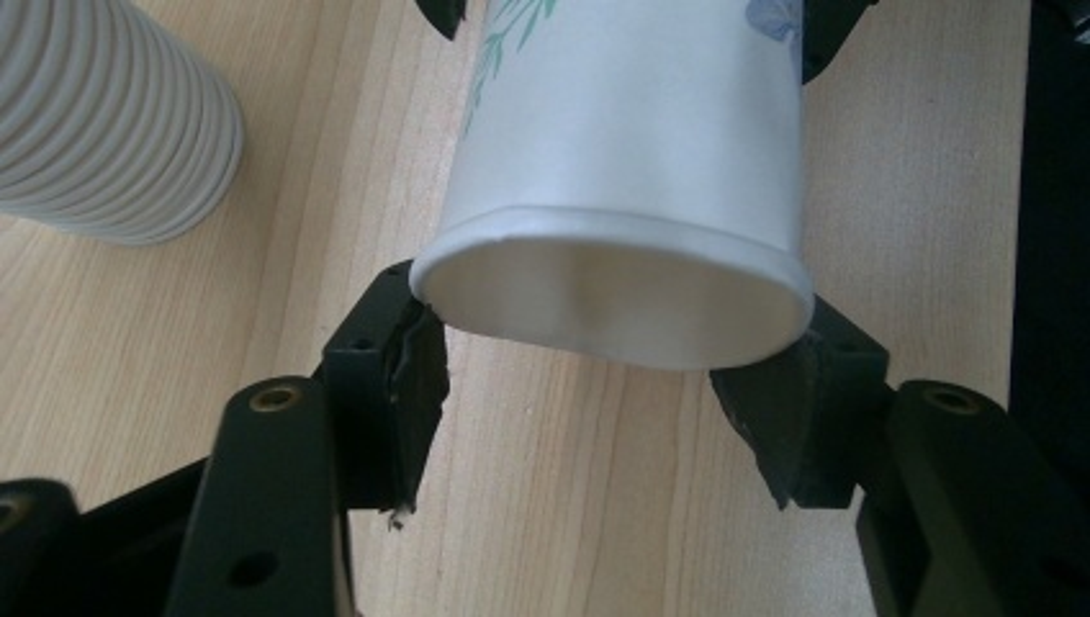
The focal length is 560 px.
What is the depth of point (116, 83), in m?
0.15
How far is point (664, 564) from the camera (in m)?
0.16
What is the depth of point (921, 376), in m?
0.16
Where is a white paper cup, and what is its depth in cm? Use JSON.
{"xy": [610, 253], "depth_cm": 6.5}
